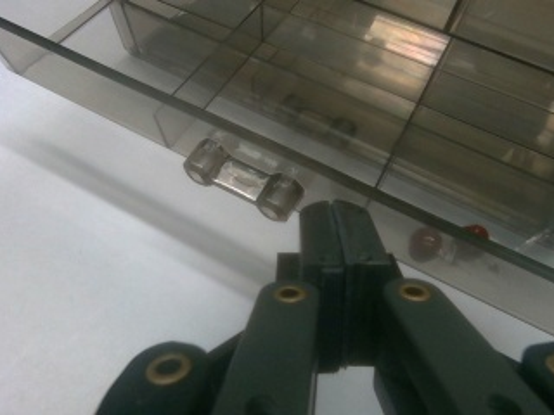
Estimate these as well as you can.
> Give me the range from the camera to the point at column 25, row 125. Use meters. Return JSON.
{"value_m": 0.18}
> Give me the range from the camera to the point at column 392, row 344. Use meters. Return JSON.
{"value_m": 0.07}
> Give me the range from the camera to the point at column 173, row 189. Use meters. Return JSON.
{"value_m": 0.17}
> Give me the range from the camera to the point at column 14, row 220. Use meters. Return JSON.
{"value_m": 0.16}
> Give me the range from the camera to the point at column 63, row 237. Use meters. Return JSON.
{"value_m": 0.16}
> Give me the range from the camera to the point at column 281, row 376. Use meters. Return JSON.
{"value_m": 0.05}
